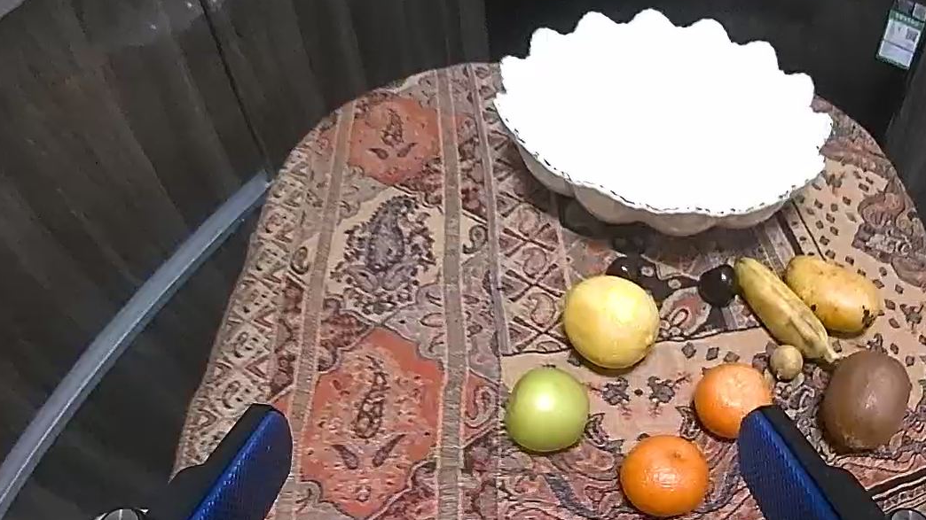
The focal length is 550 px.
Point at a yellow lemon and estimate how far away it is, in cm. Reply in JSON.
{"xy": [611, 322], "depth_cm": 31.4}
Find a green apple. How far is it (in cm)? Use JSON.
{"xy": [548, 411], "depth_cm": 28.6}
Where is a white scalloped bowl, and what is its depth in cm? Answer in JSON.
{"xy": [663, 136], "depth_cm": 49.0}
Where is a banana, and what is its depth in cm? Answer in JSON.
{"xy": [786, 311], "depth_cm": 33.3}
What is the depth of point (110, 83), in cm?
36.3
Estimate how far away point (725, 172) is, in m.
0.454
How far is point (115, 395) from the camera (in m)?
0.461
